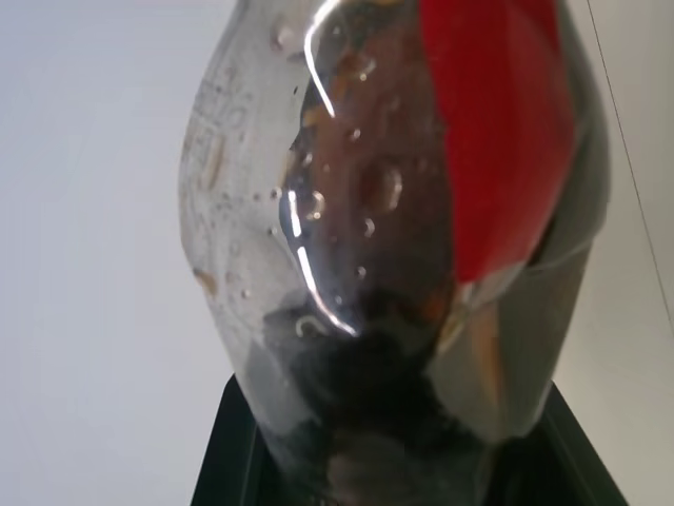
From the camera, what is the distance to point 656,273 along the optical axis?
0.214 metres

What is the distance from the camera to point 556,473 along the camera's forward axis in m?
0.064

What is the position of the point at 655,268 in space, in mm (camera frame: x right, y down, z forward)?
(166, 6, 214)

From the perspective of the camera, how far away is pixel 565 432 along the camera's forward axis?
67 millimetres

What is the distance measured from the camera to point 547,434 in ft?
0.223

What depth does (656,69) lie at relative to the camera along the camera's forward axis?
202 mm

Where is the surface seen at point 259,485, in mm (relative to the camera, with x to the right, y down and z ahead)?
(-11, 33, 60)

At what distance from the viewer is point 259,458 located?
6.2 cm

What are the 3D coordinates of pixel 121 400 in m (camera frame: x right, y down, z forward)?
(-0.206, 0.138, 0.395)

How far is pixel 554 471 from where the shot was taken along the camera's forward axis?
6.4 cm

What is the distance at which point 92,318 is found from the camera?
15.06 inches

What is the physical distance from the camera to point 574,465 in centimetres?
6.2
